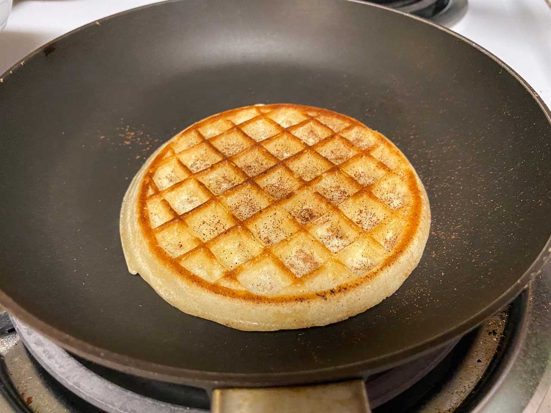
How far away from the viewer does point [484, 133] sit?
about 27 centimetres
20 centimetres — is the waffle at [275, 218] closer than that to the camera?
no
Looking at this photo, what's the depth of point [478, 167]?
about 27 centimetres
depth of point [421, 110]
about 30 centimetres
Estimate the camera's range to point [497, 102].
about 27 centimetres
Straight-line distance, point [484, 133] to the waffle at [275, 218]?
about 10 centimetres
